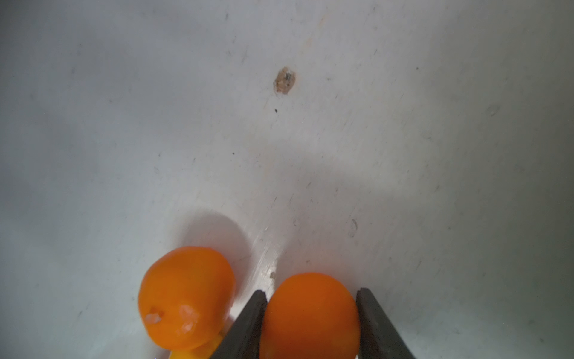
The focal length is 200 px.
(1) I'd like the distance from the camera to the orange fruit at (x=310, y=320).
Options: 4.4 cm | 7.5 cm
Solution: 7.5 cm
(2) Say the depth of point (x=140, y=308).
Options: 4.7 cm | 8.6 cm | 1.4 cm | 2.5 cm
Solution: 8.6 cm
(3) Work out how far point (x=325, y=106) is from the camera's viewpoint.
Options: 3.1 cm | 9.5 cm | 5.4 cm
Solution: 9.5 cm
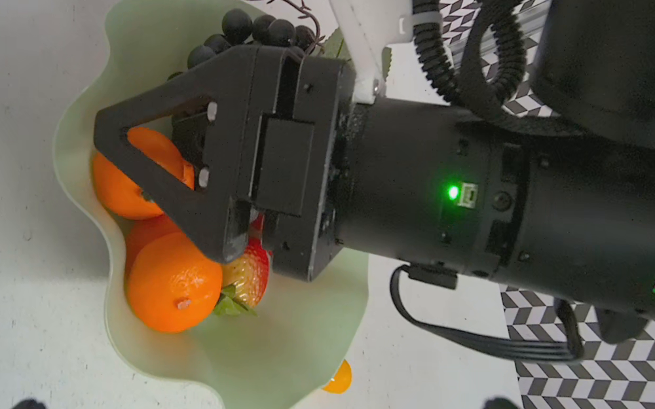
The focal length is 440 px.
(4) I'd like the distance from the camera to the strawberry at (x=250, y=275).
Options: 26.2 cm | 116.1 cm | 70.7 cm | 43.1 cm
Solution: 26.2 cm
(5) Say the depth of the pale green fruit bowl at (x=285, y=353).
Options: 8.5 cm | 12.5 cm | 18.4 cm | 27.1 cm
Solution: 27.1 cm
(6) Work out how far point (x=400, y=144) is from the camera's viewpoint.
Options: 9.3 cm | 5.5 cm | 3.3 cm | 15.7 cm
Solution: 15.7 cm
